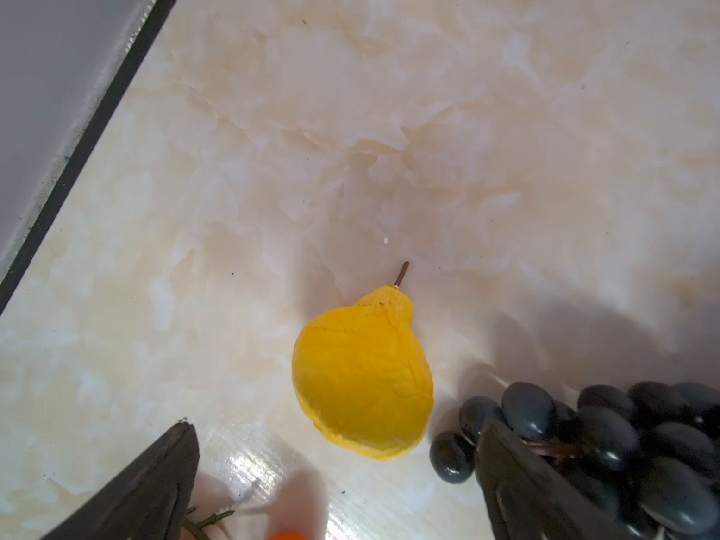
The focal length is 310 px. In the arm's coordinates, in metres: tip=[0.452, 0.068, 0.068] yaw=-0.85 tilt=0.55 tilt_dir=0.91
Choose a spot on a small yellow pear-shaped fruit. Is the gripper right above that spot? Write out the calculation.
Small yellow pear-shaped fruit: at (360, 375)
Going straight down, the gripper lands at: (333, 439)
Error right in the image ≈ 0.009 m
Error up in the image ≈ 0.019 m
Image right, in the arm's axes = (cos(yaw), sin(yaw)) = (cos(-0.85), sin(-0.85)) = (0.660, -0.751)
Image up, in the arm's axes = (-sin(yaw), cos(yaw)) = (0.751, 0.660)
Move = error right * image right + error up * image up = 0.009 * (0.660, -0.751) + 0.019 * (0.751, 0.660) = (0.020, 0.006) m
Target = tip + move = (0.452, 0.068) + (0.020, 0.006) = (0.472, 0.074) m
Distance to move = sqrt(0.020^2 + 0.006^2) = 0.021 m
Lined up (within 0.02 m)? 0.021 >= 0.02, so no
